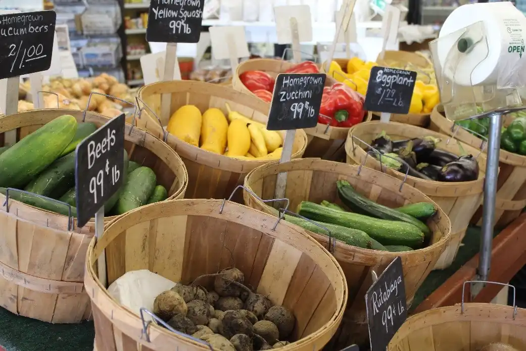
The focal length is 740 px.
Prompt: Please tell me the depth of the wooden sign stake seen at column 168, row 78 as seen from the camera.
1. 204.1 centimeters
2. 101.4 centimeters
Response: 1

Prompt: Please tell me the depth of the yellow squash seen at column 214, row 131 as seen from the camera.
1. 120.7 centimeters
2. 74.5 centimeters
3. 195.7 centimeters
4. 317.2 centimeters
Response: 3

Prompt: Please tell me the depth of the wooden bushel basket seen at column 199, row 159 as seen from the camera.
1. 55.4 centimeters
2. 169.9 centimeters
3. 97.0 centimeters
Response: 2

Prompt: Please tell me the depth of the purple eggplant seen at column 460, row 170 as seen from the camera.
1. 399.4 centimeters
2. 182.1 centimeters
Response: 2

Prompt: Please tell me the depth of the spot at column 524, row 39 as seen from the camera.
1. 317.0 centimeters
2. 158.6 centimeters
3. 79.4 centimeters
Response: 2

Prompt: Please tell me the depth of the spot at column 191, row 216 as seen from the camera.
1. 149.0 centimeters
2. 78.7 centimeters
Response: 1

